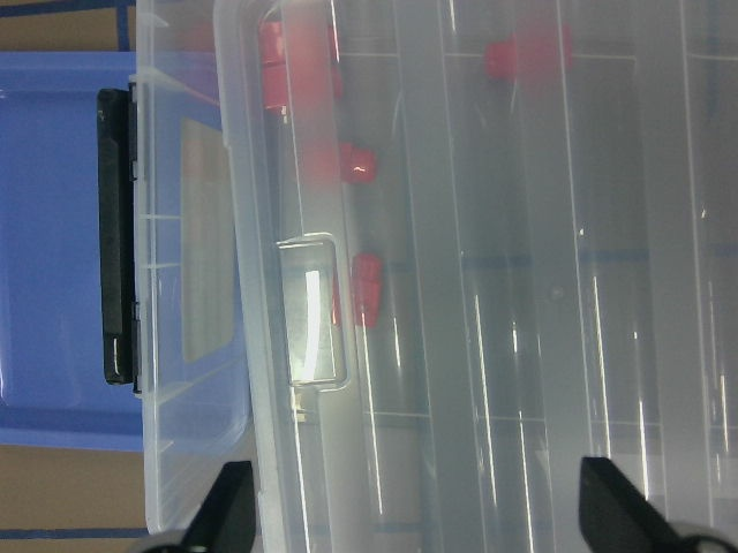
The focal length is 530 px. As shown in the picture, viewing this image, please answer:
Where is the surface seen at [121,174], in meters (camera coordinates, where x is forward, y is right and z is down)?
(0.309, -0.145, -0.060)

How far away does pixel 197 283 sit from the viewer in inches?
13.25

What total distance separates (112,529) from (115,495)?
0.108 feet

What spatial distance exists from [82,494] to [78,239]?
231mm

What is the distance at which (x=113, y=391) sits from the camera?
18.65 inches

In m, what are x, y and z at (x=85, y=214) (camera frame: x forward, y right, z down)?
(0.462, -0.247, -0.055)

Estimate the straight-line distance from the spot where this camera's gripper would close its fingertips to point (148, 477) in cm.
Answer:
20.7

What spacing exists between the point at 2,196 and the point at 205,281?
25.5 centimetres

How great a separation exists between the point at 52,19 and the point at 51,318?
0.839 ft

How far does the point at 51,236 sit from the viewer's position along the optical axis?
46.5 centimetres

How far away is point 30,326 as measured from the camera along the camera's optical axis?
1.551 ft

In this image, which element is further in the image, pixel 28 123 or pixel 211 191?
pixel 28 123

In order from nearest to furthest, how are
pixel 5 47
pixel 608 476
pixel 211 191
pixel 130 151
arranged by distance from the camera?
pixel 608 476, pixel 130 151, pixel 211 191, pixel 5 47

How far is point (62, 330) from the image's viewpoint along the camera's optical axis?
1.546 ft

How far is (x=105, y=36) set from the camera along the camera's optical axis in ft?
1.465

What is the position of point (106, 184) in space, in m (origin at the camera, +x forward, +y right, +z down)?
(0.310, -0.154, -0.055)

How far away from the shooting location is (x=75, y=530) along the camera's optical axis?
48.7 cm

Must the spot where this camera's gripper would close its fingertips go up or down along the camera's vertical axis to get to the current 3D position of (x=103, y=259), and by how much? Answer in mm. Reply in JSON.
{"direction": "up", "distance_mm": 69}

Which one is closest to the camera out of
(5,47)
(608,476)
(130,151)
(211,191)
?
(608,476)

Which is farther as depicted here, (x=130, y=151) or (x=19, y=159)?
(x=19, y=159)

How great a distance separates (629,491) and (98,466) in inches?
18.96

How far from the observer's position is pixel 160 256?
295 mm

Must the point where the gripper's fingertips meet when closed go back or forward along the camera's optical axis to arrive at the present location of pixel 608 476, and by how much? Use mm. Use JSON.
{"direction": "back", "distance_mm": 27}

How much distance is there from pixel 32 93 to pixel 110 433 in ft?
0.976

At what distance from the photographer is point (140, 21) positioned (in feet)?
0.919

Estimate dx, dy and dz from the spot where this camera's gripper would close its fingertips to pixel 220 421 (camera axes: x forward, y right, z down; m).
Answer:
(0.219, -0.120, 0.044)

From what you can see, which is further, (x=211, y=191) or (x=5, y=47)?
(x=5, y=47)
